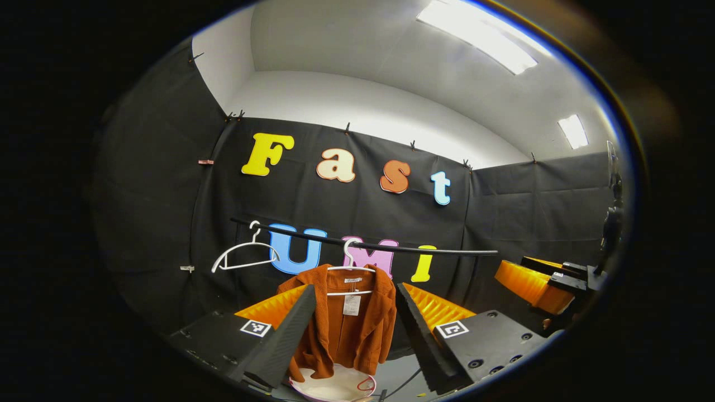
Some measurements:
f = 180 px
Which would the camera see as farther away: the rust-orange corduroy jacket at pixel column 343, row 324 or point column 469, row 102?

Point column 469, row 102

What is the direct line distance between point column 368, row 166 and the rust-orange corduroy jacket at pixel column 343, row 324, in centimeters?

Roughly 93.3 centimeters

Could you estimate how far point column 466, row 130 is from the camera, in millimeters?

Roughly 1786 millimeters

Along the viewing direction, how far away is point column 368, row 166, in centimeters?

Roughly 106.0 centimeters

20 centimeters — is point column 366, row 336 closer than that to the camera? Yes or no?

No

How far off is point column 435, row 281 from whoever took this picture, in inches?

Roughly 38.5 inches

